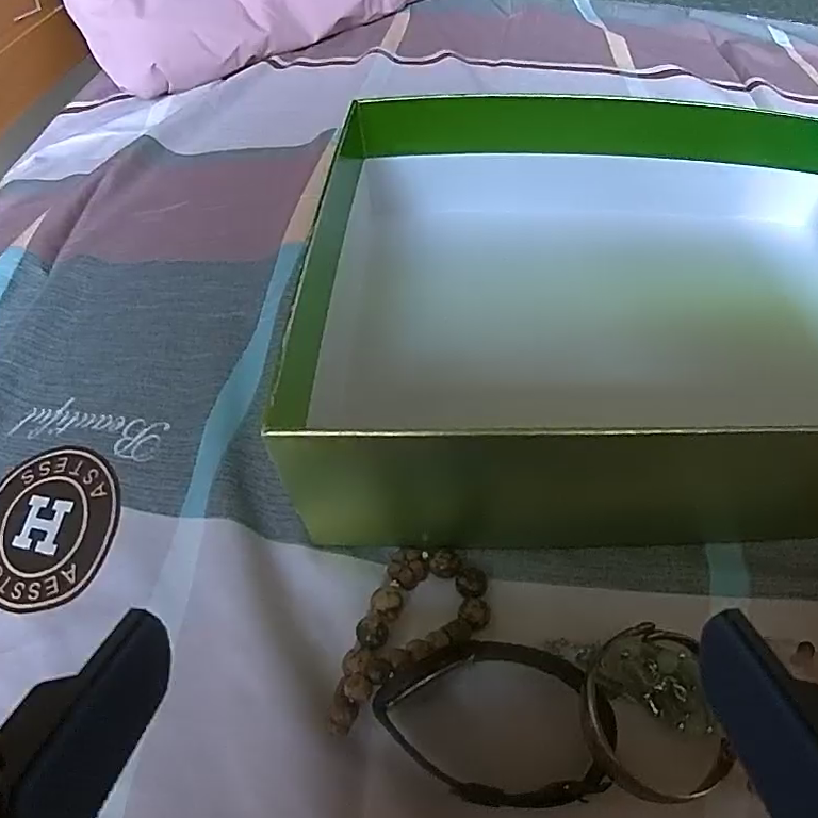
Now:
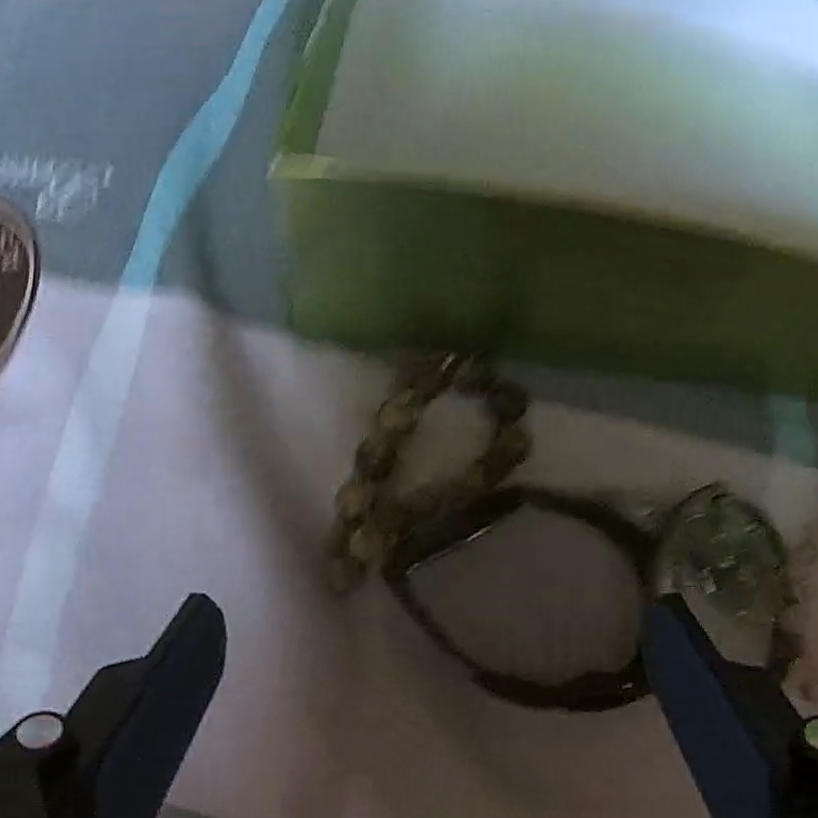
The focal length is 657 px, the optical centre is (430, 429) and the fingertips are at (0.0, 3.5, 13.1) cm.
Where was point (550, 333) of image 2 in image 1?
[507, 523]
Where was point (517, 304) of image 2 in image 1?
[478, 505]
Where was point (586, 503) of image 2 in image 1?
[532, 651]
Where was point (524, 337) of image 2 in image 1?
[486, 528]
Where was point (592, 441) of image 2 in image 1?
[542, 603]
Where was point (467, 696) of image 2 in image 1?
[448, 805]
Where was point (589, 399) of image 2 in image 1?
[540, 571]
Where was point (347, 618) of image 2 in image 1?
[349, 748]
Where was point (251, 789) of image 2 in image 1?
out of view
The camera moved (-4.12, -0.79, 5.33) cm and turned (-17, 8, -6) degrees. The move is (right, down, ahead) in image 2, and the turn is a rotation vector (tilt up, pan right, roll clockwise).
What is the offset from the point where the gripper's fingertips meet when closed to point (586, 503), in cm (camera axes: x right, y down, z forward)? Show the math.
Match in image 1: (532, 651)
Lens distortion: small
Corrected for the turn = (532, 651) rotated by (17, -8, 6) degrees = (424, 451)
Parallax in x = 424 − 586 = -162 px
Pixels from centre = 424 − 430 = -6 px
Depth = (focal length × move right − pixels from centre × move ahead) / parallax = (657 × (-4.12) − (-6) × 5.33) / (-162) = (-2706.84 − (-31.98)) / (-162) = -2674.86 / (-162) = 16.5 cm
Right of the camera = (x − centre x) × depth / focal length = (586 − 430) × 16.5 / 657 = 3.9 cm
Down from the camera = (y − centre y) × depth / focal length = (503 − 429) × 16.5 / 657 = 1.9 cm
Offset = (right, down, depth) − fingertips = (3.9, 1.9, 16.5) − (0.0, 3.5, 13.1) = (3.9, -1.6, 3.4) cm
Between the fingers? no
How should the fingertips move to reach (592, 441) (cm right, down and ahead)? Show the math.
Match in image 1: (542, 603)
Lens distortion: small
Corrected for the turn = (542, 603) rotated by (17, -8, 6) degrees = (439, 409)
Parallax in x = 439 − 592 = -153 px
Pixels from centre = 439 − 430 = 9 px
Depth = (focal length × move right − pixels from centre × move ahead) / parallax = (657 × (-4.12) − 9 × 5.33) / (-153) = (-2706.84 − 47.97) / (-153) = -2754.81 / (-153) = 18.0 cm
Right of the camera ≈ 4.6 cm
Down from the camera ≈ 0.3 cm
Offset = (right, down, depth) − fingertips = (4.6, 0.3, 18.0) − (0.0, 3.5, 13.1) = (4.6, -3.2, 4.9) cm
Between the fingers? no
